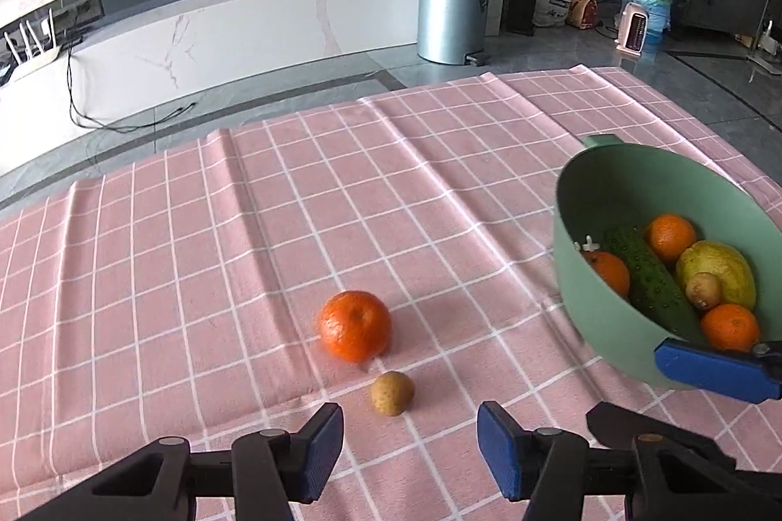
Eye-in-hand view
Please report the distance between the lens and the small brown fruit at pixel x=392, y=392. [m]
0.249
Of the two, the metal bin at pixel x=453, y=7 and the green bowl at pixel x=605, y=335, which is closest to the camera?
green bowl
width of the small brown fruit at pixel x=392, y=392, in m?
0.025
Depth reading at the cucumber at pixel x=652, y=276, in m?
0.278
